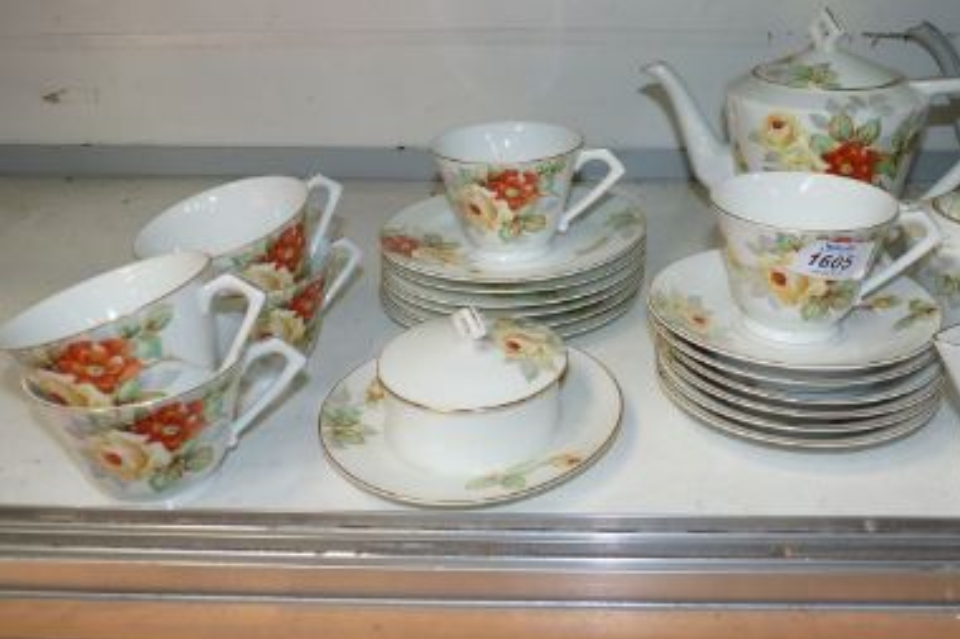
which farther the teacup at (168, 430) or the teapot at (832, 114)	teapot
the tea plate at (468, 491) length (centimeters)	15.0
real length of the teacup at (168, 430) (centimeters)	12.0
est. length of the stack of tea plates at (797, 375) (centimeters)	15.3
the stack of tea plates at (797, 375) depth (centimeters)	81.1
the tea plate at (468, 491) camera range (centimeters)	77.1
